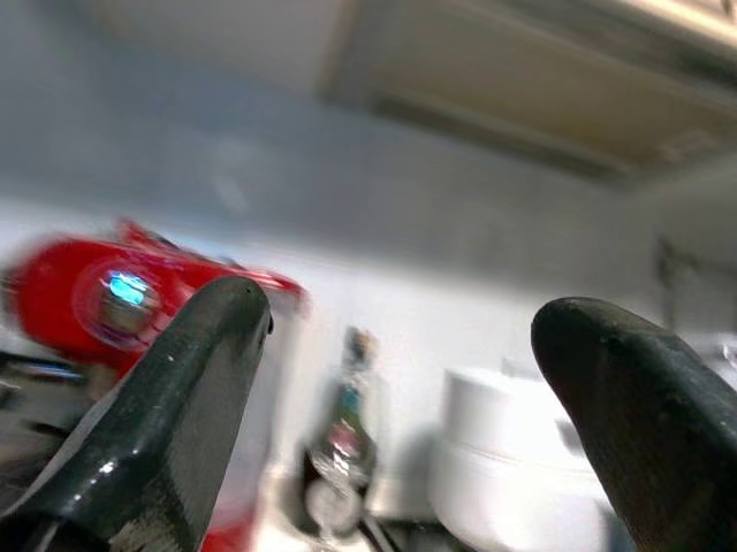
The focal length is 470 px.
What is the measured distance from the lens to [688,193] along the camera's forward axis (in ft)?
2.681

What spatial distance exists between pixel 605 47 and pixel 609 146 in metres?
0.290

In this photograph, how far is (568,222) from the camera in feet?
2.720

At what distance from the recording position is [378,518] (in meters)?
0.609

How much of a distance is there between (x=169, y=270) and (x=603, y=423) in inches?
15.46

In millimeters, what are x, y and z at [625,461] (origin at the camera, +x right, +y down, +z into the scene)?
(39, 30, 71)

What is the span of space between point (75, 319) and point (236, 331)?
1.232ft

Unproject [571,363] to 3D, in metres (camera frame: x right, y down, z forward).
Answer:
(0.038, 0.018, 0.087)

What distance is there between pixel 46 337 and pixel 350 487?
1.060 ft

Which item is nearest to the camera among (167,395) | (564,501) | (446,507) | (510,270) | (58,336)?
(167,395)

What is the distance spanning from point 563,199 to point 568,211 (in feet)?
0.073

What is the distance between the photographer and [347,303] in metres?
0.689

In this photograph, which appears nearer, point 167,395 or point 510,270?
point 167,395

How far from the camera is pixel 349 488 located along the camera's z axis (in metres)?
0.493

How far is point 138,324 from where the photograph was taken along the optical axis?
390 millimetres

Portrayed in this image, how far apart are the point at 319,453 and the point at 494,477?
18.5 centimetres

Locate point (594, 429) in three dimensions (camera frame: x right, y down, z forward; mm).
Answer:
(39, 28, 80)

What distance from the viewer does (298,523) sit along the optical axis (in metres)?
0.564

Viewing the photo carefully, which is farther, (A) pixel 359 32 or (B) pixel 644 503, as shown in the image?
(A) pixel 359 32

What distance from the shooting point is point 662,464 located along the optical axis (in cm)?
6.3

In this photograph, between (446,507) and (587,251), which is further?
(587,251)

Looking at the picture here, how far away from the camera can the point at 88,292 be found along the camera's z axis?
385 mm

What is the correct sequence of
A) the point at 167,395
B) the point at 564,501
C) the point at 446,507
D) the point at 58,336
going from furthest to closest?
the point at 446,507 → the point at 564,501 → the point at 58,336 → the point at 167,395
